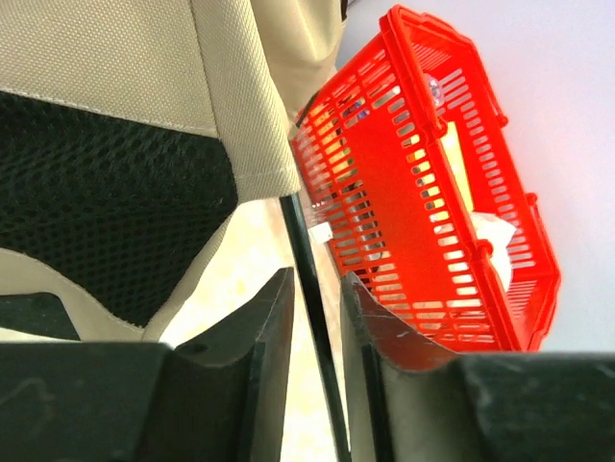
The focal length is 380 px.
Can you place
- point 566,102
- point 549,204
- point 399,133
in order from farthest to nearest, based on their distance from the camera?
point 549,204 → point 566,102 → point 399,133

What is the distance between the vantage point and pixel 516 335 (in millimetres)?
421

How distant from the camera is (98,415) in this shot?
37mm

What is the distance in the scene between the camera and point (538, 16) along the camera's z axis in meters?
0.604

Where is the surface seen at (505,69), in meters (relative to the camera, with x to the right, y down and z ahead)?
(0.339, -0.283, 0.651)

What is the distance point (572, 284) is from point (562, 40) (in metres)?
0.415

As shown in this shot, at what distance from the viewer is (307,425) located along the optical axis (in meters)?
0.480

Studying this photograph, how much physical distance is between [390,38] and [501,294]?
315mm

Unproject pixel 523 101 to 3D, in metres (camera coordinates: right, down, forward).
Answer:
(0.367, -0.226, 0.648)

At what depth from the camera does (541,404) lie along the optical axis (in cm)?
3.6

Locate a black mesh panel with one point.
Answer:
(106, 192)

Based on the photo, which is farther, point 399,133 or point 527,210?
point 527,210

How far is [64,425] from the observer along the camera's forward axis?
3.6 cm

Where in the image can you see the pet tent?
(115,58)

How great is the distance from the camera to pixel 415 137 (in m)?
0.458

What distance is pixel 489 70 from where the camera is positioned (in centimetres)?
66.7

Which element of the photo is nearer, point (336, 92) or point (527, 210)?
point (336, 92)

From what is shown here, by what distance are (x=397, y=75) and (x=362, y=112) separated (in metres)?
0.078

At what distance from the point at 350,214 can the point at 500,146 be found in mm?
321
